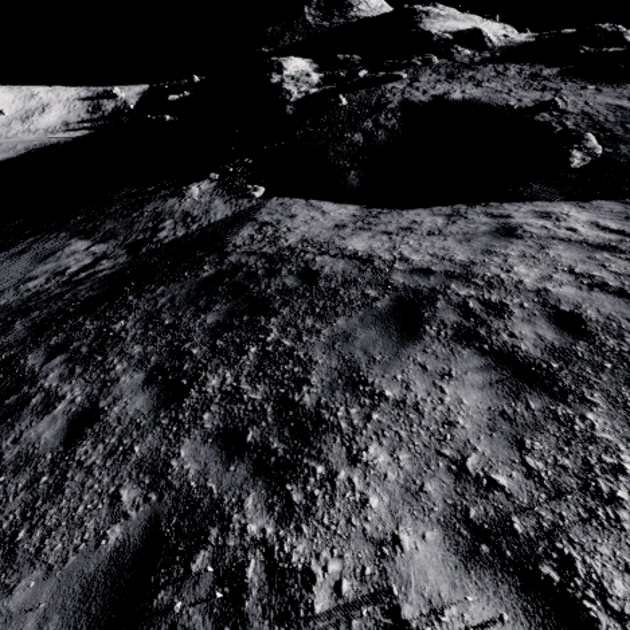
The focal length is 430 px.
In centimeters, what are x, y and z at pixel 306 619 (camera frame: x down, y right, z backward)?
(196, -5, -285)

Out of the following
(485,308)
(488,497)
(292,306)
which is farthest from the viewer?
(292,306)

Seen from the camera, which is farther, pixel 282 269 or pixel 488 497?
pixel 282 269

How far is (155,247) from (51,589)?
11.0 m

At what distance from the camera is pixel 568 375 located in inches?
175

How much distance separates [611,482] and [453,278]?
3575 mm

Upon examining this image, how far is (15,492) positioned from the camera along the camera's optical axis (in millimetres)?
4261

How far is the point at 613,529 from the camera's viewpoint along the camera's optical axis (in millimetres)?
3119

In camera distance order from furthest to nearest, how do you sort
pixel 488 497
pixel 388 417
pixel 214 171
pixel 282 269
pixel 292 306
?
pixel 214 171, pixel 282 269, pixel 292 306, pixel 388 417, pixel 488 497

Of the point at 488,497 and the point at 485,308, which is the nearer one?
the point at 488,497

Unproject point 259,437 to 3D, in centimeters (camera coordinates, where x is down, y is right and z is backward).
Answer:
(118, -54, -426)

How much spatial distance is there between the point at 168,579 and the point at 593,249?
757 centimetres

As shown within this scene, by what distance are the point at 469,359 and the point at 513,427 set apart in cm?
101

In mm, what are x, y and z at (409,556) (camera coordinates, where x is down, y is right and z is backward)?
(1705, 668, -3108)

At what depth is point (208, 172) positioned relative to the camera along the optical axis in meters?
19.5

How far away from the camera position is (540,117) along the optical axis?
16.0 metres

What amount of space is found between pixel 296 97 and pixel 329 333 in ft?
82.6

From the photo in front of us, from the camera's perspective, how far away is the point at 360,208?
13.4 meters

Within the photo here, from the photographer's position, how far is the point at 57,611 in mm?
3143

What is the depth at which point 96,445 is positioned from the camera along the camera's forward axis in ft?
15.2

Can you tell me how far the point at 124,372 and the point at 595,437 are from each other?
5.43 meters

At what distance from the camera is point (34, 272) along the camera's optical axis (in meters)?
12.2

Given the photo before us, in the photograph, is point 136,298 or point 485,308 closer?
point 485,308
